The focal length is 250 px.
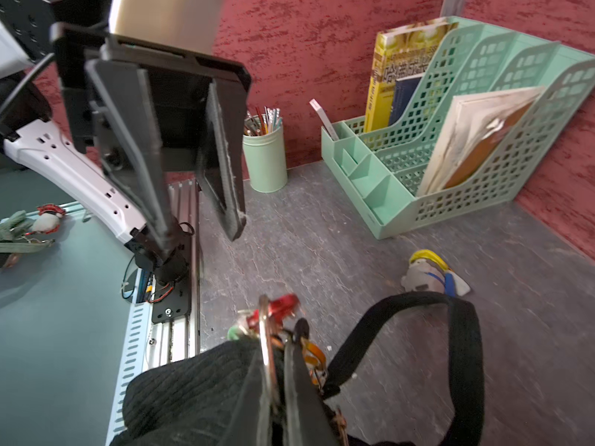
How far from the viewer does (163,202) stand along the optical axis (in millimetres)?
99

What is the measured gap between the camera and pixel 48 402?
36.8cm

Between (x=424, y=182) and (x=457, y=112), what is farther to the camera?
(x=424, y=182)

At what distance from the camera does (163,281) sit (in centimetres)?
47.7

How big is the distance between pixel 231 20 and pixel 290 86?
19.1cm

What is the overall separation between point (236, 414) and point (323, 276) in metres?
0.443

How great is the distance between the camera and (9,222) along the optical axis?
1.753 feet

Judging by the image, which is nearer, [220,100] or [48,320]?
[220,100]

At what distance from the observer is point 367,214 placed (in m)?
0.556

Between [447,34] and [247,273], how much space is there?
0.631 metres

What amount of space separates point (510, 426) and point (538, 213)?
0.425 meters

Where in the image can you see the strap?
[465, 367]

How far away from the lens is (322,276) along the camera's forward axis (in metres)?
0.498

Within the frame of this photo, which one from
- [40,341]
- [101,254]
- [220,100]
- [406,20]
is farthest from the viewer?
[406,20]

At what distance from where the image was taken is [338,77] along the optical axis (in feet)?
2.188

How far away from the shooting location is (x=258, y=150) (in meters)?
0.579

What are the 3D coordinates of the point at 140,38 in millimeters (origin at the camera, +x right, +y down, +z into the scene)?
(-82, -89, 121)

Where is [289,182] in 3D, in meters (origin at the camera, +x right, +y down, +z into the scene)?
(-0.026, -0.106, 0.692)
